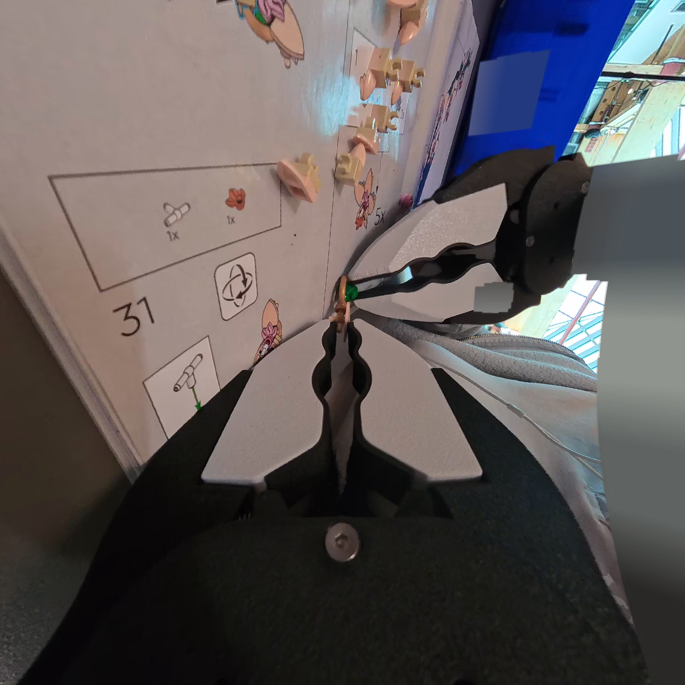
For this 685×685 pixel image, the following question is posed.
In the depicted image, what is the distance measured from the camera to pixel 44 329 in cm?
4.5

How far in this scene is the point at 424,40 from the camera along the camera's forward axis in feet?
0.467

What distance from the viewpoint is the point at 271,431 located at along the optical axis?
0.074m

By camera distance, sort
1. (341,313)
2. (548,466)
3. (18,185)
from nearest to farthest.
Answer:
(18,185) → (341,313) → (548,466)

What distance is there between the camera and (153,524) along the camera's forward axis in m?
0.056

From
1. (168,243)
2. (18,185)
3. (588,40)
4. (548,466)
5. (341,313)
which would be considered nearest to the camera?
(18,185)

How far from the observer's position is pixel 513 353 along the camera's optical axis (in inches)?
11.17

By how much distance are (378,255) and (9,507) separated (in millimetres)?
139

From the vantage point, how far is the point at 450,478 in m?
0.063

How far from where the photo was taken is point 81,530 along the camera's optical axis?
0.205 feet

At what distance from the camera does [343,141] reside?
106mm

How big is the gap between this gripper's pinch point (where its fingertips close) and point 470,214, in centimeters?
8.6

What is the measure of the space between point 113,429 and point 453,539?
0.071 metres

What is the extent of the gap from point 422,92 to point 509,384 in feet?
0.730

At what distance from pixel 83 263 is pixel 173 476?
4.7 cm

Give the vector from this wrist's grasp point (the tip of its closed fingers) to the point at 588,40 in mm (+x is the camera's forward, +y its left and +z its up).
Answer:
(117, -223, 266)

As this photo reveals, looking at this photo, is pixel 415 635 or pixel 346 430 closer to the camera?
pixel 415 635

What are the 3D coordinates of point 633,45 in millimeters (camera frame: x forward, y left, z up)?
(4158, -4215, 4292)

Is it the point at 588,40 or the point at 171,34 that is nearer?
the point at 171,34

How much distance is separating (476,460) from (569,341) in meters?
5.821

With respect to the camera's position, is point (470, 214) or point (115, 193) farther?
point (470, 214)

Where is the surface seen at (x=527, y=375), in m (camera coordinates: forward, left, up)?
(0.260, -0.167, -0.030)

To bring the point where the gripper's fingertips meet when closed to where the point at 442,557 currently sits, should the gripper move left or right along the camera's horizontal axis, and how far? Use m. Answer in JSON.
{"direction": "right", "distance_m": 0.016}

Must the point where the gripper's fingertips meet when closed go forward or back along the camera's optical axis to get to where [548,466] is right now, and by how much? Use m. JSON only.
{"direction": "forward", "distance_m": 0.078}

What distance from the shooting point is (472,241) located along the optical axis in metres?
0.151

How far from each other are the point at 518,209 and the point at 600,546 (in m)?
0.224

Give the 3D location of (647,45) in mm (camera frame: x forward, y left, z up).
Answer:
(4096, -4345, 4234)
